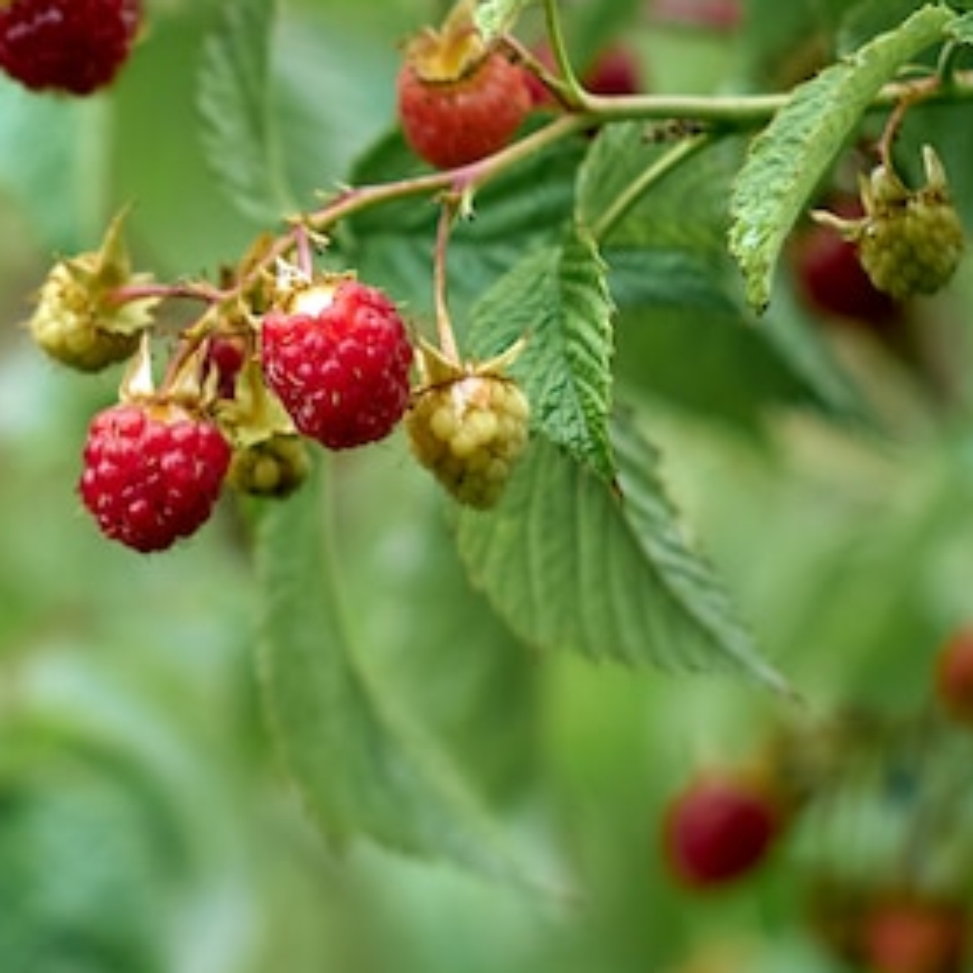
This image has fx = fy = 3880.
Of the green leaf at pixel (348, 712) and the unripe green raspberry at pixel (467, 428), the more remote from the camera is the green leaf.
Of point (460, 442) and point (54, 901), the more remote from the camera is point (54, 901).
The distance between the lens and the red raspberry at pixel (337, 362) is 43 centimetres.
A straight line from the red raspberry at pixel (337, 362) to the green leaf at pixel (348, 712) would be 11 centimetres long.
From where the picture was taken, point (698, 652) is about 49 centimetres away.
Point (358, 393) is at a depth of 43 centimetres.
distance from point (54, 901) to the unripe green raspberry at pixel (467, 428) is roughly 26 centimetres
